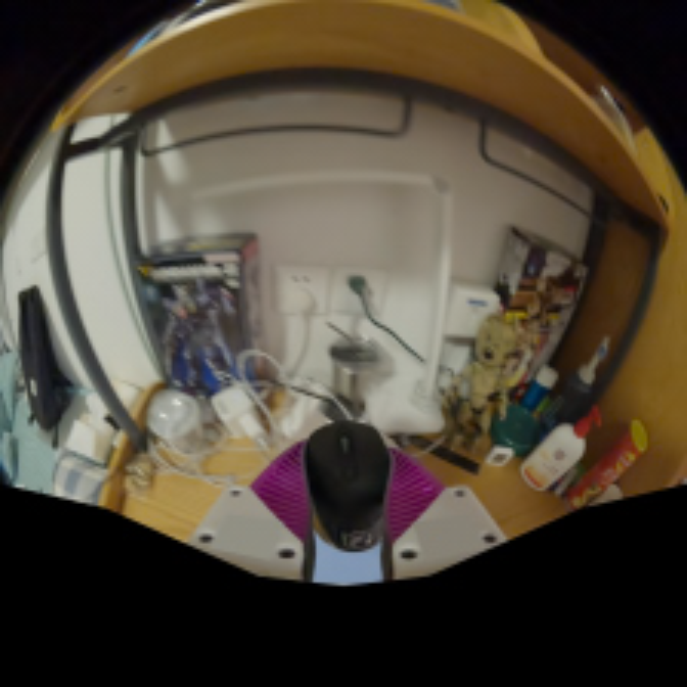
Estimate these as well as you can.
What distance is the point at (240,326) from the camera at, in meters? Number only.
0.386
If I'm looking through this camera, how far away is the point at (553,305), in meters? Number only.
0.384
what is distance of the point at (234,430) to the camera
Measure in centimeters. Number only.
42.5
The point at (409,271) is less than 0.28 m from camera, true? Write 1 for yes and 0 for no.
0
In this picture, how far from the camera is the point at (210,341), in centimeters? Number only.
39.9
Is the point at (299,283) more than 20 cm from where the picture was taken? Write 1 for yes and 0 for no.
1
